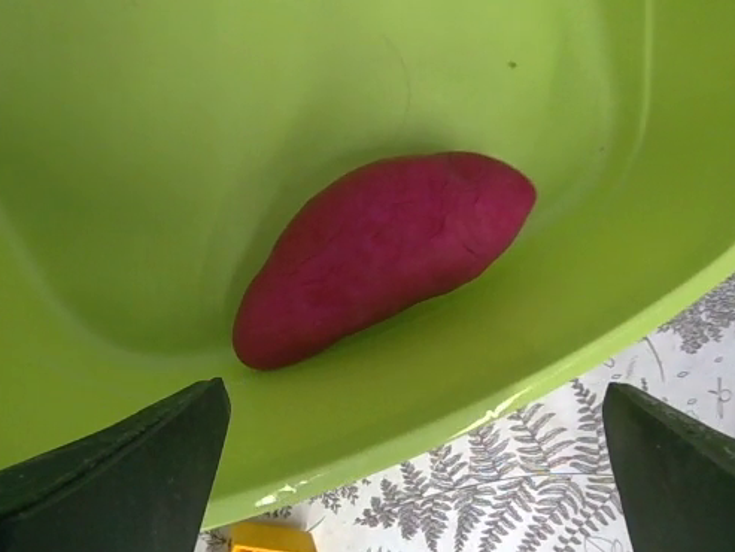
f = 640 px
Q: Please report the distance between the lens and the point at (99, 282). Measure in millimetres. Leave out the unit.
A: 227
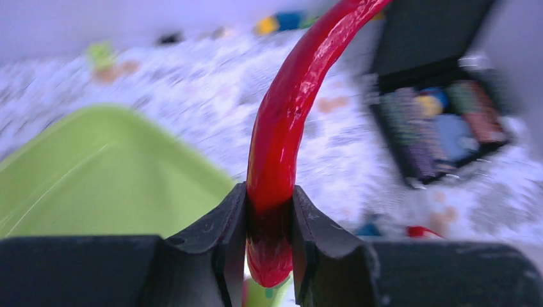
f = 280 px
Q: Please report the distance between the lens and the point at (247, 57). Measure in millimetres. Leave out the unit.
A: 523
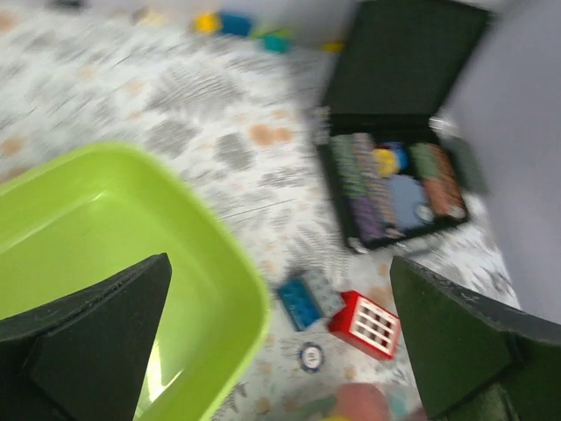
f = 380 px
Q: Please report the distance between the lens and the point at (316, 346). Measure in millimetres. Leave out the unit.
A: 516
